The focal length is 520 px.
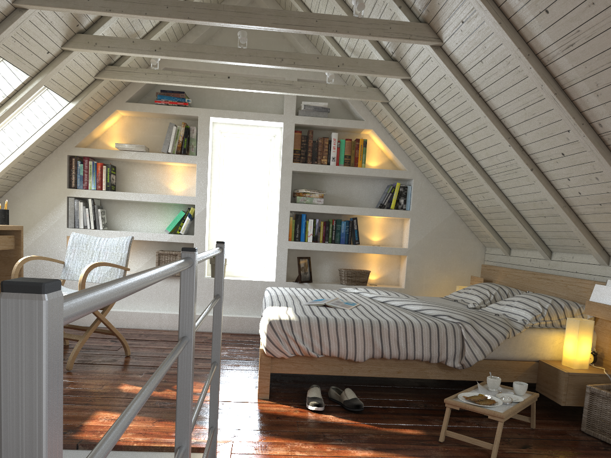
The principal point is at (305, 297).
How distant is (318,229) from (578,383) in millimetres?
2490

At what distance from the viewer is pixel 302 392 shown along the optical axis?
289cm

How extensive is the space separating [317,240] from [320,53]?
1.52m

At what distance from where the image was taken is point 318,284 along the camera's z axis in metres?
4.53

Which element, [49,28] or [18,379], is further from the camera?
[49,28]

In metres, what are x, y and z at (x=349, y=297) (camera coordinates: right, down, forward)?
(0.29, 0.00, 3.46)

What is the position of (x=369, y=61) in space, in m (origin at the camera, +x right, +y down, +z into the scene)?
(0.40, -1.45, 3.23)

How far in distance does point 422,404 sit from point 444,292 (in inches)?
78.5

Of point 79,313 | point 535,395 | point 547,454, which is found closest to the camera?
point 79,313

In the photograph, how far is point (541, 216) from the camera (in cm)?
324

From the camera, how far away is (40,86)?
321 centimetres

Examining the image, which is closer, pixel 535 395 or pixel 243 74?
pixel 535 395

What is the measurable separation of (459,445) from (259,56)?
2.48 metres

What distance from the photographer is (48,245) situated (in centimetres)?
432

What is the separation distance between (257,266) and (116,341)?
145cm

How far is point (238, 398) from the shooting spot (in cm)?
273

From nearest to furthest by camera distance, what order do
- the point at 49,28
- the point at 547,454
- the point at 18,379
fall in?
the point at 18,379 → the point at 547,454 → the point at 49,28

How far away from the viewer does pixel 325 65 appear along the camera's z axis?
322 centimetres

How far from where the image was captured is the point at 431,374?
9.22 feet

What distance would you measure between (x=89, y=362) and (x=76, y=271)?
2.20 feet

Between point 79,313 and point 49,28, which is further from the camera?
point 49,28

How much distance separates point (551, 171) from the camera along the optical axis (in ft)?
9.03

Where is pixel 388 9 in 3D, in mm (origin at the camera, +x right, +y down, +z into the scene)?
(454, -1572, 2863)
